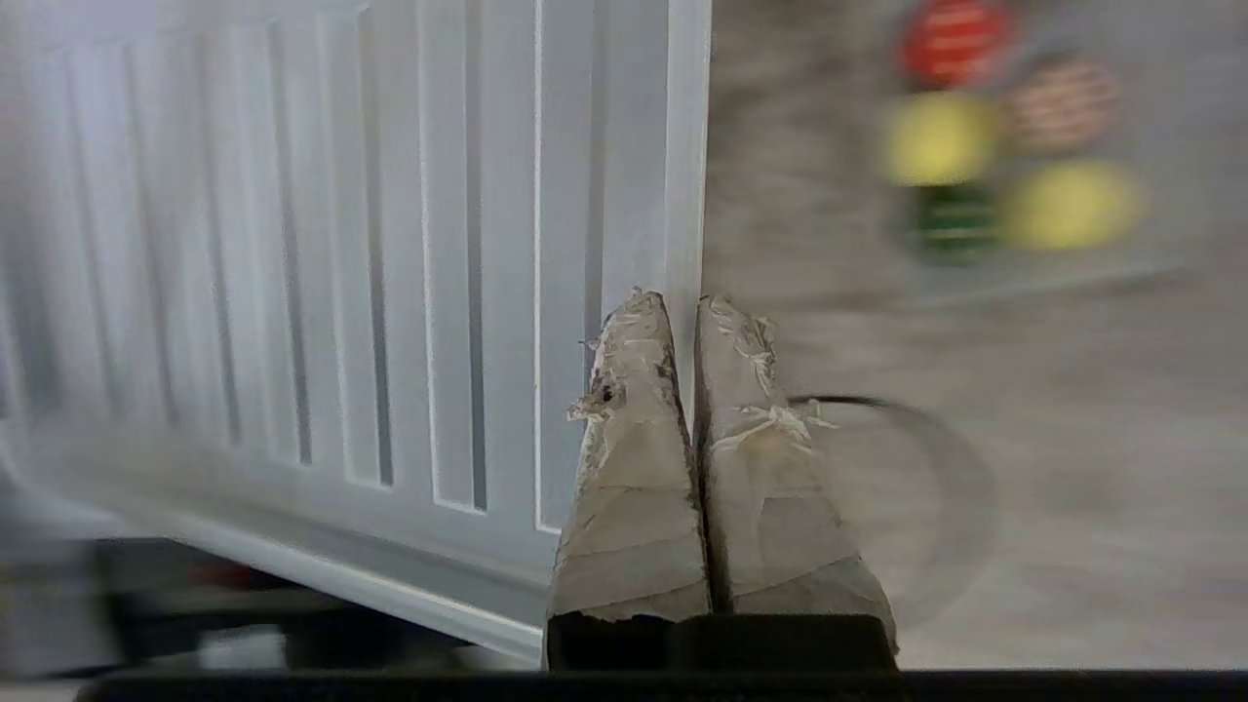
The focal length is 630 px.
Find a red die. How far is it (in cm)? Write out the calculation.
Location: (956, 41)
Edge pixels: (903, 44), (1006, 44)
Span in pixels = 1006 - 903 = 103 px
Actual span ≈ 6.9 cm
Depth = focal length * actual span / span in pixels = 630 * 6.9 / 103 = 42.2 cm
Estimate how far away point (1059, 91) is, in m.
0.45
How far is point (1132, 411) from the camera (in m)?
0.55
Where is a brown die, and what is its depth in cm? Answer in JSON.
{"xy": [1064, 102], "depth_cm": 45.1}
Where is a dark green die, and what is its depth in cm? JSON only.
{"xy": [952, 220], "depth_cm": 49.9}
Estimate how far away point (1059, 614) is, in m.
0.65
